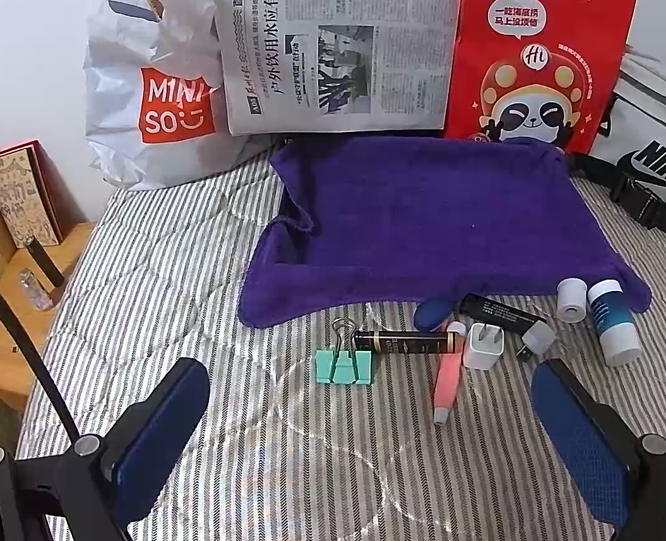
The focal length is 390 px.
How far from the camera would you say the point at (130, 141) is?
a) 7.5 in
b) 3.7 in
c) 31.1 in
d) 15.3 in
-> d
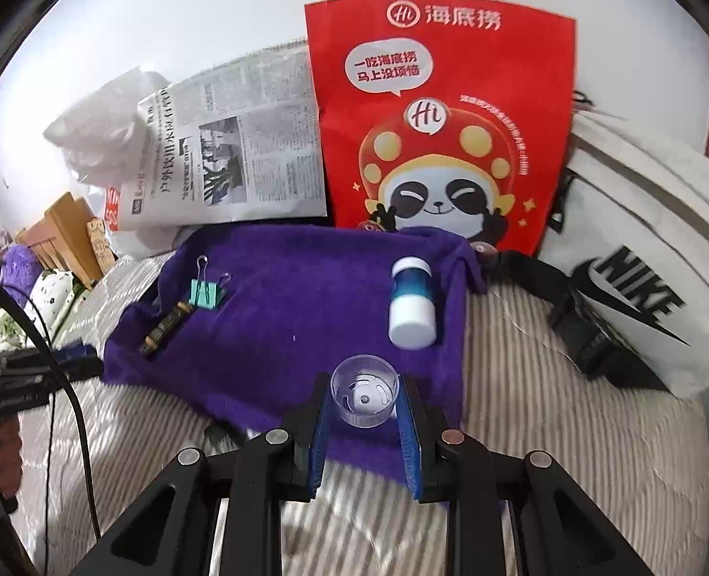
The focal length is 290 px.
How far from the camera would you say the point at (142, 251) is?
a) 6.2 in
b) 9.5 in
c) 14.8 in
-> c
